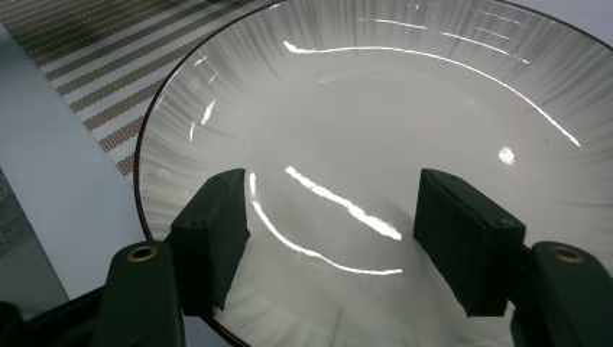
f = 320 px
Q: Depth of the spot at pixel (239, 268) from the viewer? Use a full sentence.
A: The spot at pixel (239, 268) lies at roughly 9.1 centimeters from the camera.
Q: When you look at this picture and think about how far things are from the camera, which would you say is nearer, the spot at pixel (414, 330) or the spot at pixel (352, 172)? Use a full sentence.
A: Between the spot at pixel (414, 330) and the spot at pixel (352, 172), the one more in the foreground is the spot at pixel (414, 330).
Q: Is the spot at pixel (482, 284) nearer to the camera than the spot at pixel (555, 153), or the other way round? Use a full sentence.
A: Between the spot at pixel (555, 153) and the spot at pixel (482, 284), the one more in the foreground is the spot at pixel (482, 284).
